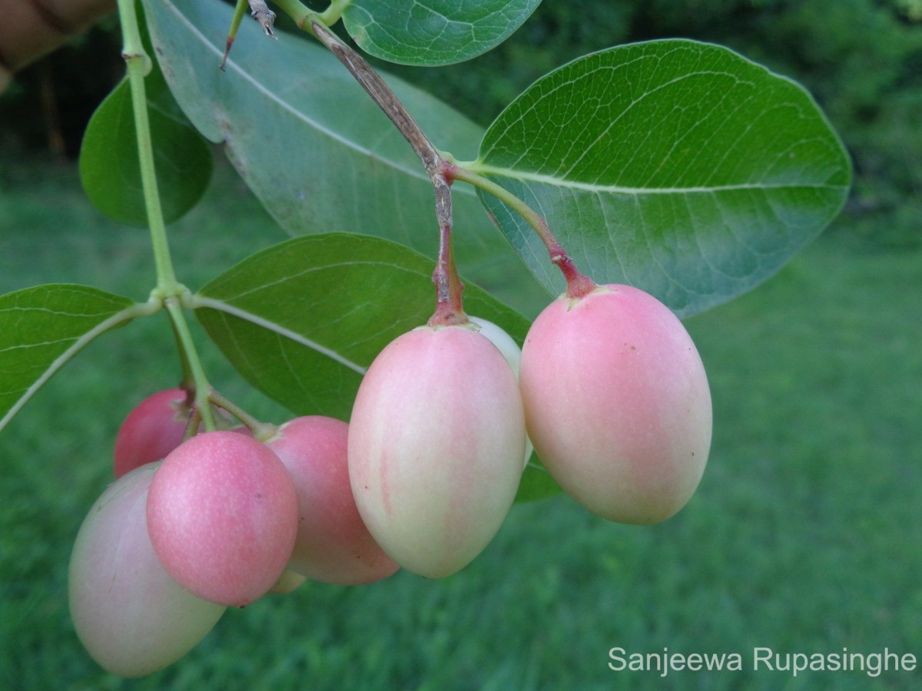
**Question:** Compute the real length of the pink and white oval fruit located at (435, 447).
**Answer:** 0.8 in

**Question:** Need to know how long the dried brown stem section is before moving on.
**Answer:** 1.1 in

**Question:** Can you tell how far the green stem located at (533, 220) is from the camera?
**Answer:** 4.2 in

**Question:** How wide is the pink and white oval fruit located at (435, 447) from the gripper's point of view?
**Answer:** 0.5 in

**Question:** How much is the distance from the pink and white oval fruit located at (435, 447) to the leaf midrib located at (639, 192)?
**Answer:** 1.4 in

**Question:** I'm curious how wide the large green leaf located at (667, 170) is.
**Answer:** 0.9 in

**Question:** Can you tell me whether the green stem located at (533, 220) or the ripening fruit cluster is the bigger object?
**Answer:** the ripening fruit cluster

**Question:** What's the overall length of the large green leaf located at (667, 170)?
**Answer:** 1.3 in

